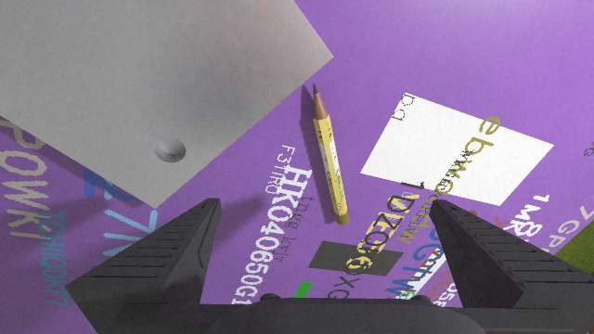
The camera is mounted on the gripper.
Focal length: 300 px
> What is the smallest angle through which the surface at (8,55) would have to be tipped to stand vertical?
Roughly 90°
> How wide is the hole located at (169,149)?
Roughly 1.5 centimetres
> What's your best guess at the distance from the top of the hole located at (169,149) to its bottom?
Roughly 0.8 centimetres
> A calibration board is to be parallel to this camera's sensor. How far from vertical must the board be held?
Roughly 55°
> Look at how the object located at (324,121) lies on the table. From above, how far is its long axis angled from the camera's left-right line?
Roughly 76°
